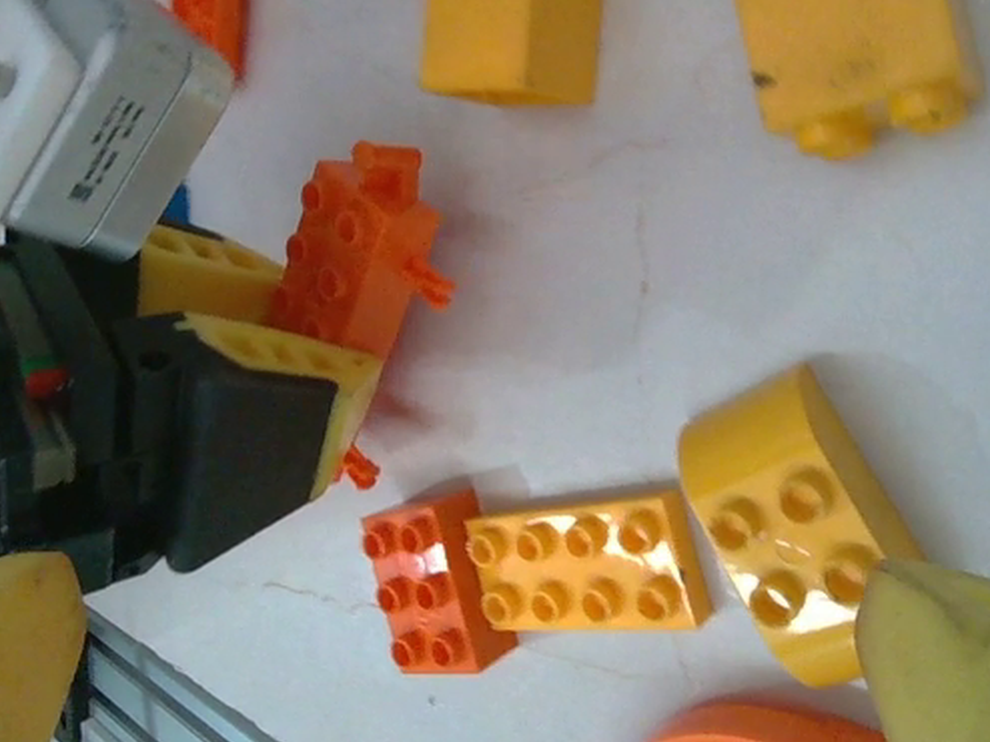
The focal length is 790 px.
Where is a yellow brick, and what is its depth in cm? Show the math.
Pixel: (594, 564)
Endpoints: (579, 502), (598, 631)
Span in pixels = √((598 - 579)² + (631 - 502)²) = 130 px
Real span ≈ 3.2 cm
Distance from the camera = focal length · real span / span in pixels = 790 · 3.2 / 130 = 19.4 cm
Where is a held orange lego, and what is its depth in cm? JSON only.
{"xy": [347, 243], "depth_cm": 20.1}
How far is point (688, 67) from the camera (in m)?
0.18
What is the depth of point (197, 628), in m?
0.34
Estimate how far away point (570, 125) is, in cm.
20.3
